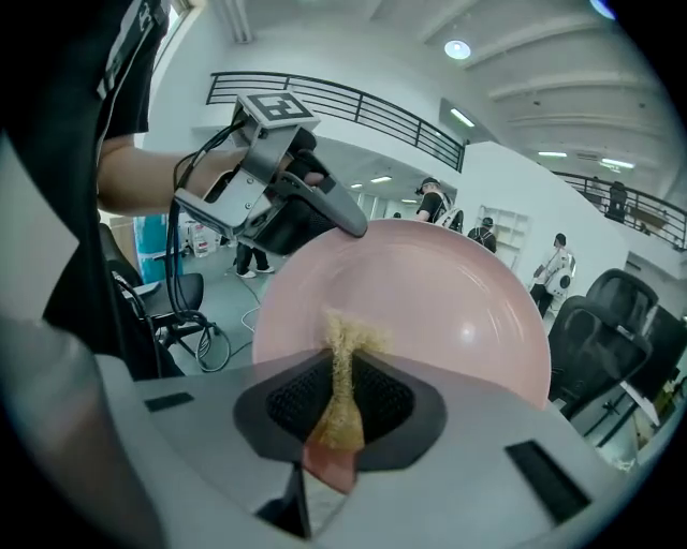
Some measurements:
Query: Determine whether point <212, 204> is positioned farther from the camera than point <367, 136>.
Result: No.
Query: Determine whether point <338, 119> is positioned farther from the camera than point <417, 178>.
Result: No.
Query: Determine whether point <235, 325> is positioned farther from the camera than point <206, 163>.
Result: Yes.
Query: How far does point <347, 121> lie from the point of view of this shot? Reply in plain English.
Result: The distance from the camera to point <347, 121> comes out to 2.45 meters.
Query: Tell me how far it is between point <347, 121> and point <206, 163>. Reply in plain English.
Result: In the real scene, point <347, 121> and point <206, 163> are separated by 3.62 meters, point to point.
